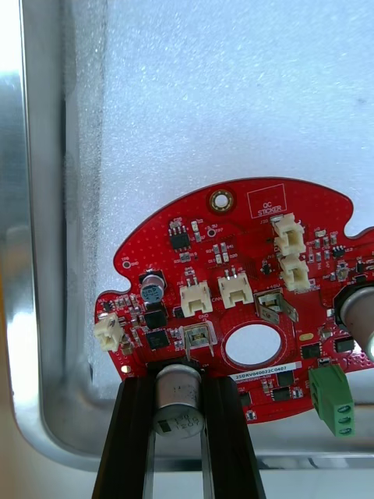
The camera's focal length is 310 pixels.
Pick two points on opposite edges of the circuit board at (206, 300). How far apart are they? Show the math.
Physical size ≈ 9.4 cm
Edge pixels: (96, 300), (333, 300)
Apparent size = 333 − 96 = 237 px
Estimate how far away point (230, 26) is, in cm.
10.1
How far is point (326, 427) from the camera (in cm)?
15.8
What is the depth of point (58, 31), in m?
0.096
